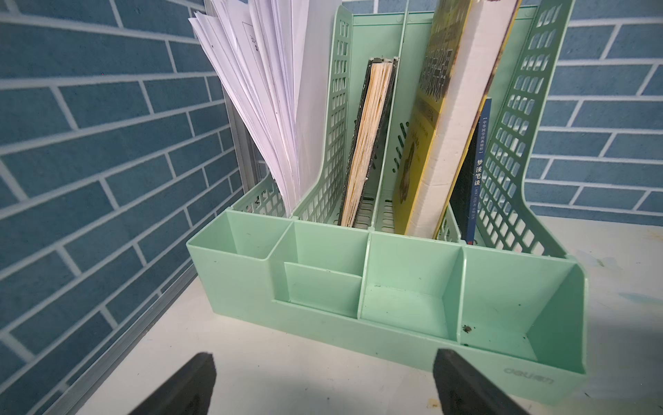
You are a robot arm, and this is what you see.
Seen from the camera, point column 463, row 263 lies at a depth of 8 inches.
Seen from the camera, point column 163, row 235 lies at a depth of 13 inches.
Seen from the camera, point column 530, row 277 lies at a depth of 8 inches.
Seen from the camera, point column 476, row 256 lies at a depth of 8 inches.
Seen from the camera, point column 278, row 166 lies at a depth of 10 inches.
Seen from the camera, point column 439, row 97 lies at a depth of 9 inches.
